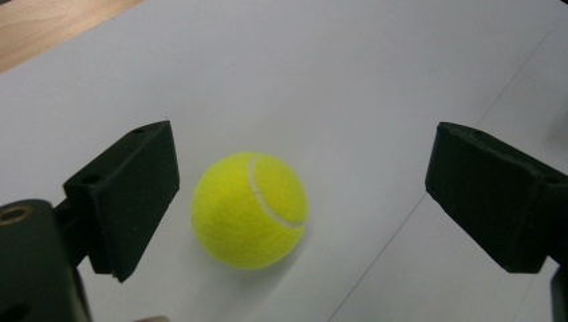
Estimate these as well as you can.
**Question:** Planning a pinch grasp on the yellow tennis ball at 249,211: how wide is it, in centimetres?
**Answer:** ~6.1 centimetres.

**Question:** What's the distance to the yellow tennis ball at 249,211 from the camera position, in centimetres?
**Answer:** ~14.2 centimetres.

